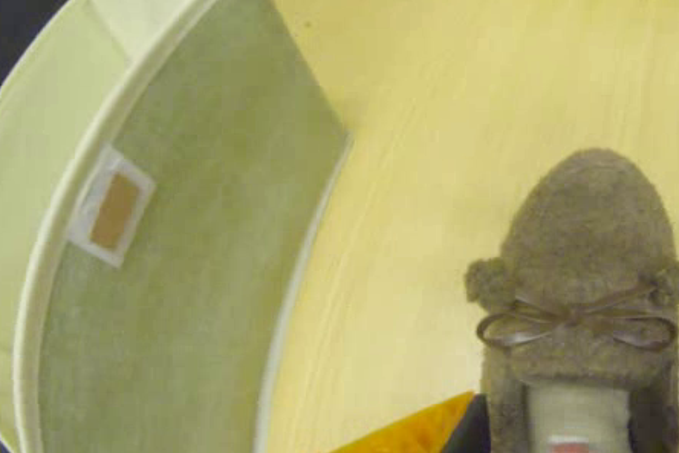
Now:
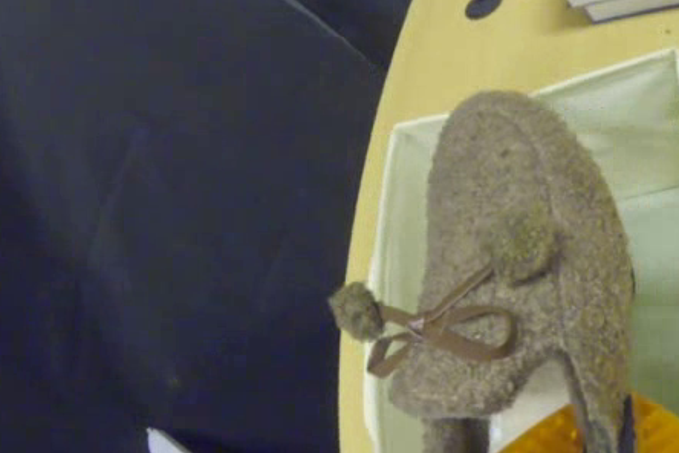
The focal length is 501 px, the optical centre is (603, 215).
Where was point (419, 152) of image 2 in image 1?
[85, 31]
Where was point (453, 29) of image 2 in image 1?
out of view
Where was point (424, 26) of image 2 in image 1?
out of view
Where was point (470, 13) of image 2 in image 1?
out of view
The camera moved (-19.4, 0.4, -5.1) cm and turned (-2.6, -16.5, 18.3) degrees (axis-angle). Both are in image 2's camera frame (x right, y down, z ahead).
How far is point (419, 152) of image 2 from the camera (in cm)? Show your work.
In image 1: (85, 31)
Lens distortion: too large to triangulate
Estimated depth ≈ 30.3 cm
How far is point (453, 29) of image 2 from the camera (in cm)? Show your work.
In image 1: out of view, so can't triangulate
Estimated depth ≈ 60.0 cm
